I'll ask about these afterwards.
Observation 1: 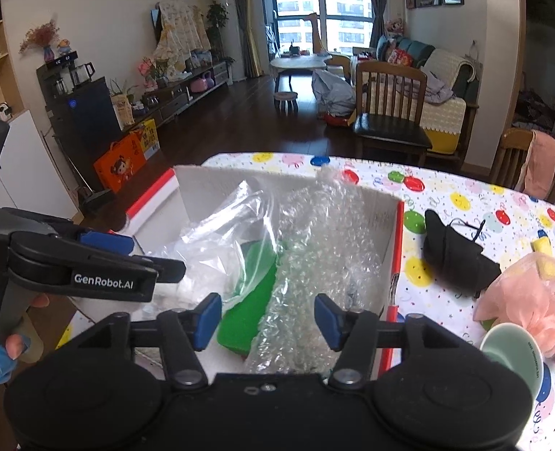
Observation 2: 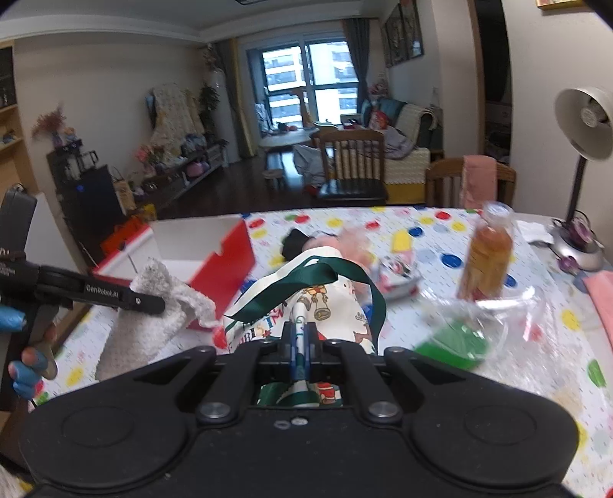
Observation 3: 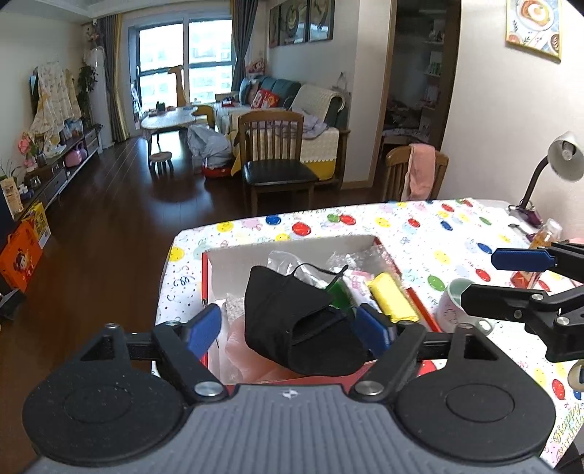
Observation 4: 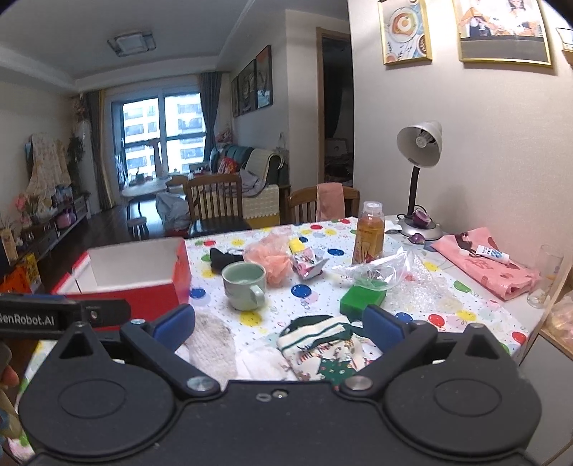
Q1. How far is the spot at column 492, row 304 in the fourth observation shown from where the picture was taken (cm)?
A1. 45

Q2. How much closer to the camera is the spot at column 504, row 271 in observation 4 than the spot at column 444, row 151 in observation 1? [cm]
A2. 101

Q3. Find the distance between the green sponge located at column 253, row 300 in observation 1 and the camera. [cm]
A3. 22

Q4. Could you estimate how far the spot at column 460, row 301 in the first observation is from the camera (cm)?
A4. 26

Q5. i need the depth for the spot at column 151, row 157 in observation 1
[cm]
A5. 221

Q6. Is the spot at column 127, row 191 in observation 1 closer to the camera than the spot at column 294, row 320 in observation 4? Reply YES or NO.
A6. NO

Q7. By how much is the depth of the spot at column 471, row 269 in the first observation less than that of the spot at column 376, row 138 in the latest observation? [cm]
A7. 96

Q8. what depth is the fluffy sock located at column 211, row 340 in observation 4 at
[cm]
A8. 38

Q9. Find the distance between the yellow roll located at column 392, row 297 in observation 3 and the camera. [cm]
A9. 33

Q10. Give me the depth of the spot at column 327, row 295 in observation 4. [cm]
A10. 56

